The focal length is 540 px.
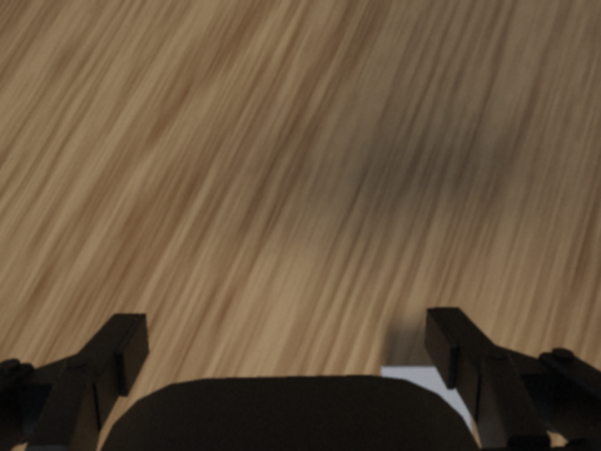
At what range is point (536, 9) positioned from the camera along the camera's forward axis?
27.2cm

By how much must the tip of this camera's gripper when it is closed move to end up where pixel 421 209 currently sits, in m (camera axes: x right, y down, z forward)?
(0.058, -0.037, 0.087)

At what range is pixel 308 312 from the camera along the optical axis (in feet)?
0.770

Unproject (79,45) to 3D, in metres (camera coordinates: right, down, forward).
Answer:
(-0.126, -0.102, 0.304)

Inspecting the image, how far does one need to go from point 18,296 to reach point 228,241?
0.105 meters

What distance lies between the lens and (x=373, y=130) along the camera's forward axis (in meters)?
0.261

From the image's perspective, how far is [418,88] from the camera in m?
0.265

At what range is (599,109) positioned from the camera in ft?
0.816

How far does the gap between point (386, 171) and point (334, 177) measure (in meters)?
0.024

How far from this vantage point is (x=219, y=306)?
0.790 ft

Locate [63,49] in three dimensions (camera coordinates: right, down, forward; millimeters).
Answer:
(-135, -100, 305)

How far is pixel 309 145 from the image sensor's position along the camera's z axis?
0.262 meters

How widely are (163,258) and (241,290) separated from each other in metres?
0.041

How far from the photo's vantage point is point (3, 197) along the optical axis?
0.906ft

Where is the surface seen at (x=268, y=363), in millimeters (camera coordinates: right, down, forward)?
(-14, 59, 229)

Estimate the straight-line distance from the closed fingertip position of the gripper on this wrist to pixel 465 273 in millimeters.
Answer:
106

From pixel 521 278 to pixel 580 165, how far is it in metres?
0.059

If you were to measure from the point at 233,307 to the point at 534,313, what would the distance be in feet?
0.416

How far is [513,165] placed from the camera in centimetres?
24.5

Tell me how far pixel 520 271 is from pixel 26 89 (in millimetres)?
273
